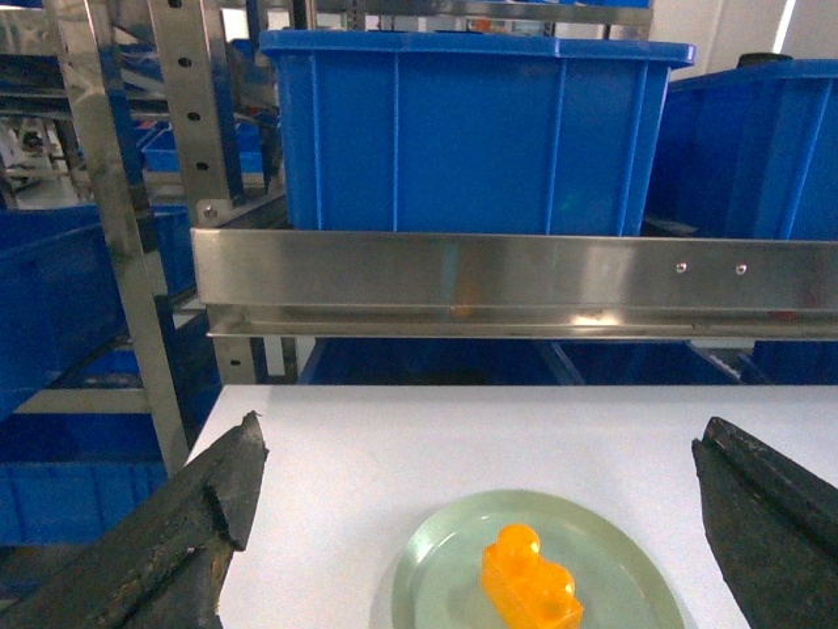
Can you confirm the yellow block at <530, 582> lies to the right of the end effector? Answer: yep
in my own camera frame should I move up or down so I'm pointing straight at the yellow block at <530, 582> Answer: down
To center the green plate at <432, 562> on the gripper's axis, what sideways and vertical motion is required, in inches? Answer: left 0.1 inches; down 10.3 inches
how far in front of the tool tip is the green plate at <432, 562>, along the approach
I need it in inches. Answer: 6.2 inches
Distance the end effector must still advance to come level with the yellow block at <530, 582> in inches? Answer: 4.4 inches
